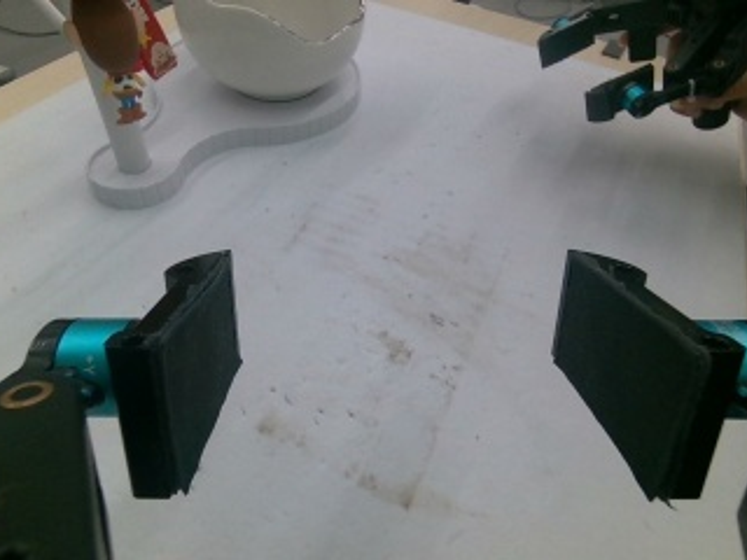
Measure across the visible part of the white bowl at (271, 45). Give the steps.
True span ≈ 11.3 cm
Opposite edges: (190, 50), (353, 50)
Span in pixels = 353 - 190 = 163 px
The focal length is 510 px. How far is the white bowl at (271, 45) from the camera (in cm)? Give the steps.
Distance = focal length * true span / span in pixels = 510 * 11.3 / 163 = 35.4 cm
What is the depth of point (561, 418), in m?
0.245
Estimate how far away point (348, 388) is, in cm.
24.7
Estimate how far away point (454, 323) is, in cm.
27.7
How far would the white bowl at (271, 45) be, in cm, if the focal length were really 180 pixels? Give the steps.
Distance = focal length * true span / span in pixels = 180 * 11.3 / 163 = 12.5 cm
